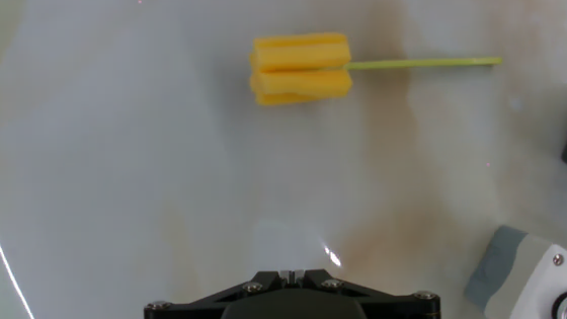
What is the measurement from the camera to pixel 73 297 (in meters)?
0.373

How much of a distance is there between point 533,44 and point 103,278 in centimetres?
40.0

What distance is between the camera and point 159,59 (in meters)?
0.367

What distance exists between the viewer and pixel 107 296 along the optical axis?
374 mm

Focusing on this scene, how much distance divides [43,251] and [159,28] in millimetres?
200

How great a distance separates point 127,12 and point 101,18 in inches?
0.79

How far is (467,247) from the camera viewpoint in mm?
382

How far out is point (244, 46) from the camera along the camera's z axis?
36.8 cm

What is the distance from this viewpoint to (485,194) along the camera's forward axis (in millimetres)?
380

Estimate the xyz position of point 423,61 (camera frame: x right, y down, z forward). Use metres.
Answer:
(0.113, -0.079, 0.366)

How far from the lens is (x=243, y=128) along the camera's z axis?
371 mm

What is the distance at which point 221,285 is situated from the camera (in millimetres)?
376

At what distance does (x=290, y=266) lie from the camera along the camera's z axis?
0.378 meters

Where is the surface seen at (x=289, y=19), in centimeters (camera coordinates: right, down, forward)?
(0.5, -11.2, 36.9)

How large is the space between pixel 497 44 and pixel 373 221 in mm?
178

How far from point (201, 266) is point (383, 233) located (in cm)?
15.2

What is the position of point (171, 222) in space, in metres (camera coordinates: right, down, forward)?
(-0.090, 0.051, 0.373)

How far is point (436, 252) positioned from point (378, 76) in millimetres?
155
